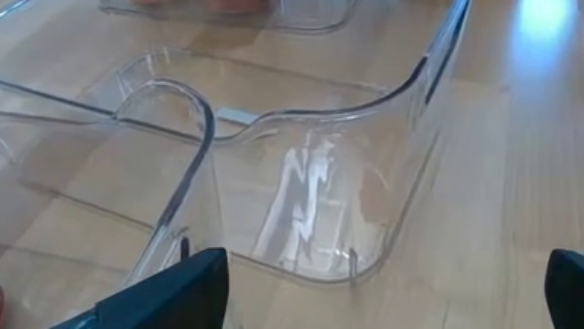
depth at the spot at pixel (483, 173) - 252 mm
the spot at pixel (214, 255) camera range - 101 mm
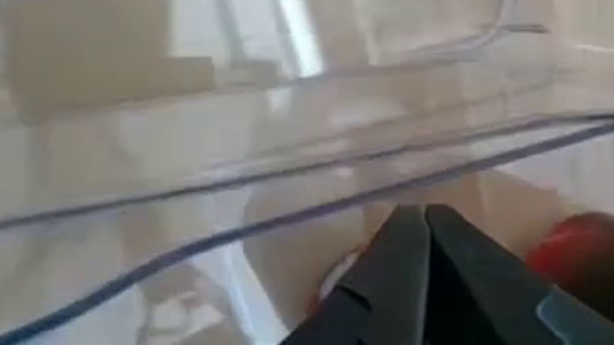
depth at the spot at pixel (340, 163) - 222 mm
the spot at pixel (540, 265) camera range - 242 mm
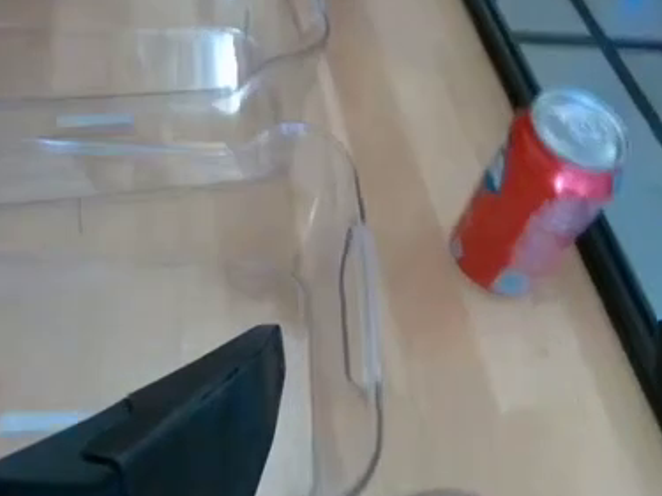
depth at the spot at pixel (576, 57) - 1924 mm
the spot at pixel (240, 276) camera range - 344 mm
